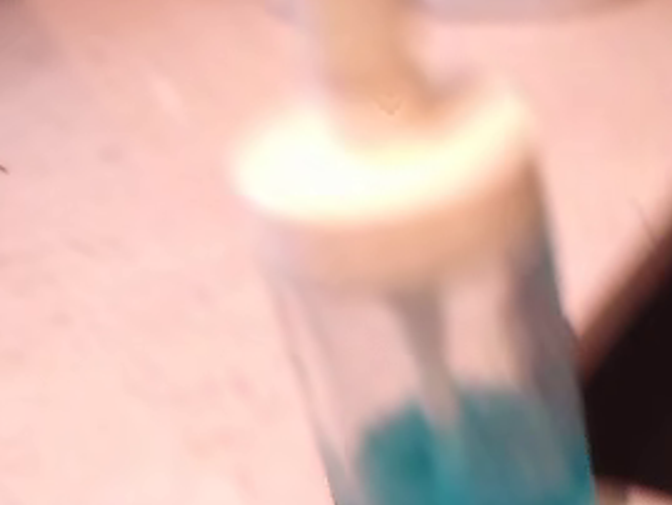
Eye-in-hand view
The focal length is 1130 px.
Is the surface at (470, 228) in front of the surface at (221, 318), as seen from the camera? Yes or no?
=> Yes
What is the distance between the surface at (470, 228) and the surface at (633, 381), measured point to point?
=> 218 mm
depth from camera for the surface at (635, 66)
=> It's 492 mm away.
So which is further, the surface at (418, 478) or the surface at (583, 336)?
=> I think the surface at (583, 336).
The surface at (418, 478) is how far from the surface at (583, 336)?
=> They're about 133 mm apart.
